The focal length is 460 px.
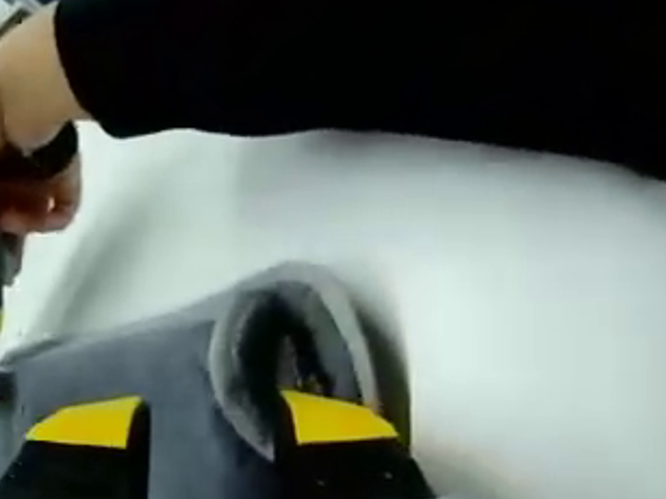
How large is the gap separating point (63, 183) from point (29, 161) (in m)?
0.022

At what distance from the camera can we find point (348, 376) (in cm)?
12.7

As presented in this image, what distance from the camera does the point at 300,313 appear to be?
0.141 meters

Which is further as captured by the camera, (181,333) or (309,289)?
(181,333)

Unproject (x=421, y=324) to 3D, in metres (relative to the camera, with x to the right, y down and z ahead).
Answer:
(0.027, 0.022, 0.137)

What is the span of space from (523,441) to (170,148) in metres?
0.296

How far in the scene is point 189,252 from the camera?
8.93 inches

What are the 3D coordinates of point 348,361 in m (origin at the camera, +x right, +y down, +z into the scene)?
(0.005, 0.031, 0.128)

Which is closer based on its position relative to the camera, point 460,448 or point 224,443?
point 460,448

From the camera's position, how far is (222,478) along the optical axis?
0.429 ft

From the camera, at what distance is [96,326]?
245mm

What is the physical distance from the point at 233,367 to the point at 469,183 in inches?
3.82

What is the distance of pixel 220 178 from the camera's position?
24.9cm

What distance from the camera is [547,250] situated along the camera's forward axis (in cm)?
12.4

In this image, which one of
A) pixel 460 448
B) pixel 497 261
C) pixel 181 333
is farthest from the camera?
pixel 181 333

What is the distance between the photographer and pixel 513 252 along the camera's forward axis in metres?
0.130

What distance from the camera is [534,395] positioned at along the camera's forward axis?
0.106 m

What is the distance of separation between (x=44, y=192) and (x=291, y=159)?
0.127 meters

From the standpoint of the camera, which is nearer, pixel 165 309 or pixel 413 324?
pixel 413 324

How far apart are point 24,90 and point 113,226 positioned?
0.548 ft

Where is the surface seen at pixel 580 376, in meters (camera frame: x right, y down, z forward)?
(0.064, 0.032, 0.101)

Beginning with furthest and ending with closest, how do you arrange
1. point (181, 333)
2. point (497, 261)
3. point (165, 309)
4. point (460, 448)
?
point (165, 309) → point (181, 333) → point (497, 261) → point (460, 448)

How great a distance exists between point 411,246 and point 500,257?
0.033m
